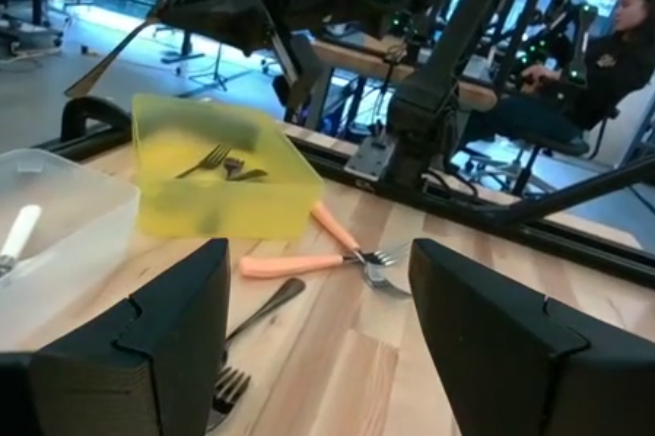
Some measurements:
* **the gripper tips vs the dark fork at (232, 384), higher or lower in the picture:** higher
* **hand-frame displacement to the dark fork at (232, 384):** left: 4.1 centimeters; down: 18.1 centimeters; forward: 15.2 centimeters
